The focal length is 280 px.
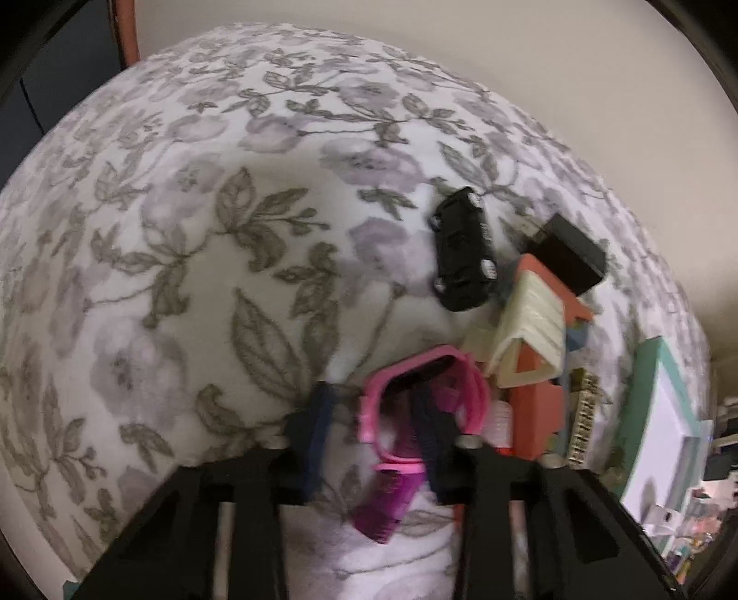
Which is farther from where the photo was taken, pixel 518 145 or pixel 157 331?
pixel 518 145

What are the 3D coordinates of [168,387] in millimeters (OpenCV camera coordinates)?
(-98, 35, 112)

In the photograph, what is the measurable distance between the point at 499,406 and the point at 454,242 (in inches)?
3.53

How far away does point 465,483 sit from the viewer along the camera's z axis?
0.065 metres

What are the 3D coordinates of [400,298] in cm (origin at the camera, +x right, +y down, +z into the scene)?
(1.7, -1.0, 14.8)

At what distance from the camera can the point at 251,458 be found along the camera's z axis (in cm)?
7.1

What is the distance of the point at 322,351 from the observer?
0.132m

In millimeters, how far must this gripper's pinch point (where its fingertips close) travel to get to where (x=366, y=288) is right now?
52

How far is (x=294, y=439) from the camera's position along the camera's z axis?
0.274 feet

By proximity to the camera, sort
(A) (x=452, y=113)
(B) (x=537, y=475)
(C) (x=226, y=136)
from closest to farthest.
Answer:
1. (B) (x=537, y=475)
2. (C) (x=226, y=136)
3. (A) (x=452, y=113)

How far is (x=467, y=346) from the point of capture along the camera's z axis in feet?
0.473

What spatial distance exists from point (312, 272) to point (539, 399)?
13.7 cm

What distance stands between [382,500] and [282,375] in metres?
0.074

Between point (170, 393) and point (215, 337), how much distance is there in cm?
3.8

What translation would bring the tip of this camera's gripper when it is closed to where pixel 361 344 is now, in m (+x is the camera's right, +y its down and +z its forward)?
(-0.003, -0.022, 0.006)

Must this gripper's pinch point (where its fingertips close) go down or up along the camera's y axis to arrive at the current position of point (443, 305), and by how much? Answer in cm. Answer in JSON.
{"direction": "up", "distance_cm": 4.1}

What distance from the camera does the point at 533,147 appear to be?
0.780ft

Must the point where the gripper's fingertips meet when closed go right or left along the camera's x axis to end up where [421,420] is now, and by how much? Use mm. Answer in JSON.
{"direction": "right", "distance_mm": 20}

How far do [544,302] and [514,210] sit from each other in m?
0.111

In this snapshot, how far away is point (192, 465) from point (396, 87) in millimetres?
356

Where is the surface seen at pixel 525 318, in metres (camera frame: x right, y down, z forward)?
(0.065, 0.000, 0.105)

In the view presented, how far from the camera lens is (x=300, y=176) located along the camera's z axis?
0.164 meters

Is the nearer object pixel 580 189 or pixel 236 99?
pixel 236 99

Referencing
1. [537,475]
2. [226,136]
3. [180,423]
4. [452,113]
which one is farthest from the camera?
[452,113]

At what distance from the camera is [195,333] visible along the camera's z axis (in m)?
0.123

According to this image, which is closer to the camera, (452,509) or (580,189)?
(452,509)

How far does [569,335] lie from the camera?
142 mm
